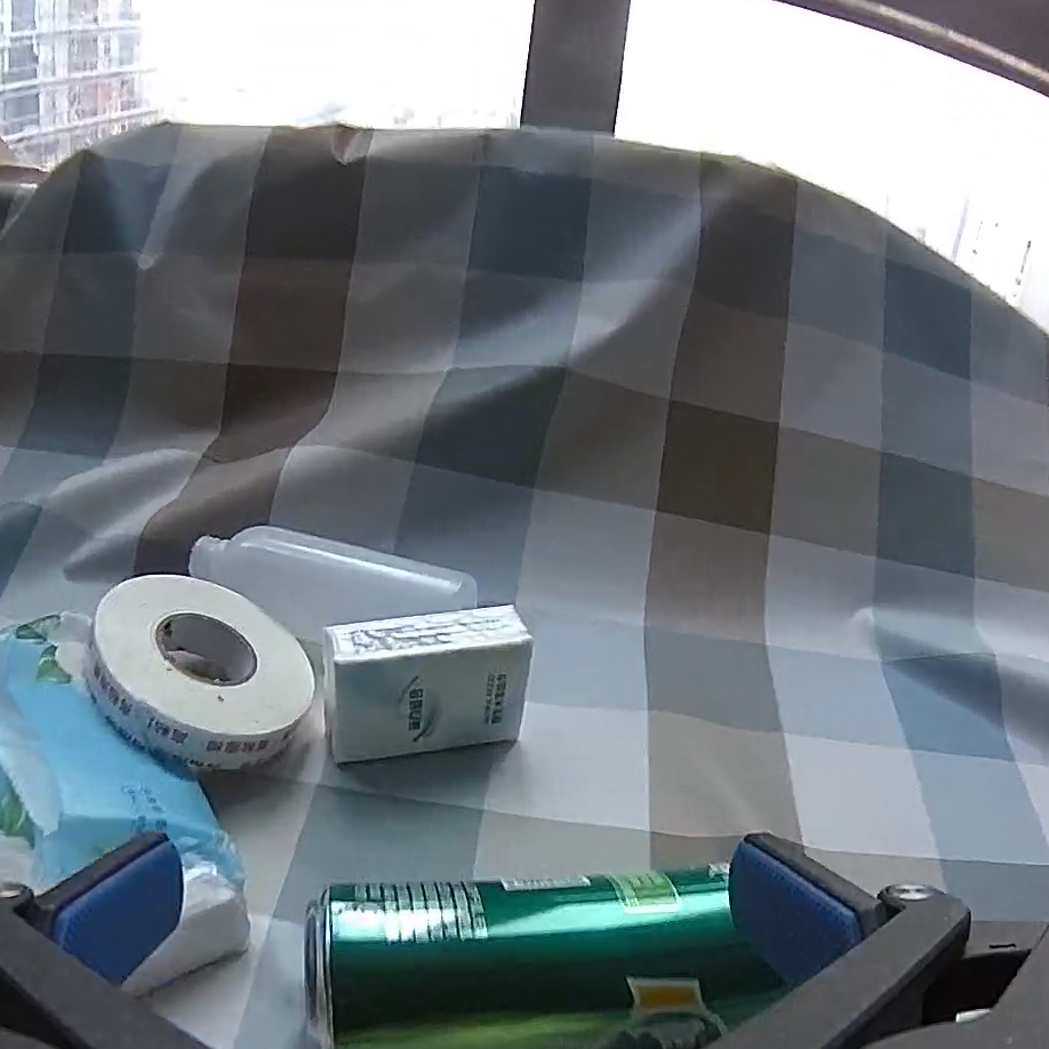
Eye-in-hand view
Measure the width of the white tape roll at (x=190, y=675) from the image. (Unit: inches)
3.3 in
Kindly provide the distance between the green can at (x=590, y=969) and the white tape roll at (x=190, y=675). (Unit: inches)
6.9 in
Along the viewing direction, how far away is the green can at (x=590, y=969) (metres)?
0.212 m
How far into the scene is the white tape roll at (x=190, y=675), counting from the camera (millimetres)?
300 mm
